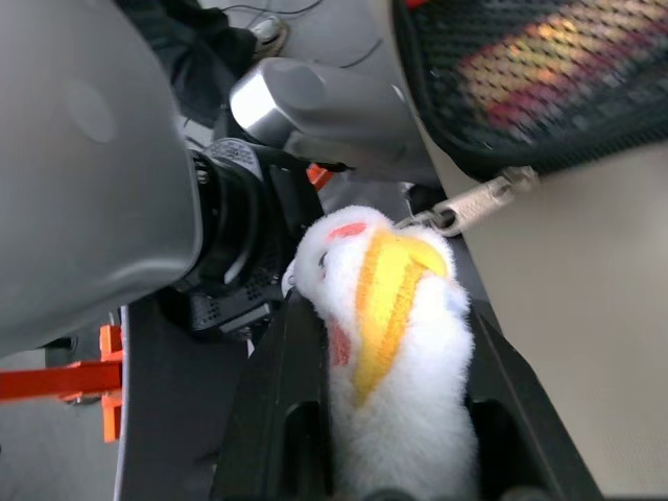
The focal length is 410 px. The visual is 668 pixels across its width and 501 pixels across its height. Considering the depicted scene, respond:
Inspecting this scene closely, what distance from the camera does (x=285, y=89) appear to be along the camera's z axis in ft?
1.09

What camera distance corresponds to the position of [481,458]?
0.196 ft

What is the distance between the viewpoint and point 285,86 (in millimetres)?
334

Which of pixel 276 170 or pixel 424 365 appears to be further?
pixel 276 170

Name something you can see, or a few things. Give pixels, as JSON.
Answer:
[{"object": "table tennis paddle", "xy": [543, 57]}]

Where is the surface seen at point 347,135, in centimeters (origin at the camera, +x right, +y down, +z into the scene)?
(1.6, -10.8, 38.1)

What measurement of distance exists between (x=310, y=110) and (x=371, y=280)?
305mm

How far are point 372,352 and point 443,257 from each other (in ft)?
0.08

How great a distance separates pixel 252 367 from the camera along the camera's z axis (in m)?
0.07

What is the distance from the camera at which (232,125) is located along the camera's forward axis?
0.34 metres

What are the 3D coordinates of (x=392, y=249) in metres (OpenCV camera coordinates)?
(0.011, 0.000, 0.070)

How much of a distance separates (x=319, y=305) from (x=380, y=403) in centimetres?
2.0

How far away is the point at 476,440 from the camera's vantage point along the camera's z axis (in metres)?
0.06

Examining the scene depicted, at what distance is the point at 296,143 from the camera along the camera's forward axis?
35.1cm

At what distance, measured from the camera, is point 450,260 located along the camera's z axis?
3.00 inches

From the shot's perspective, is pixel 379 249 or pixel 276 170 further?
pixel 276 170

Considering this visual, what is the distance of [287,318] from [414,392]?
2.5cm
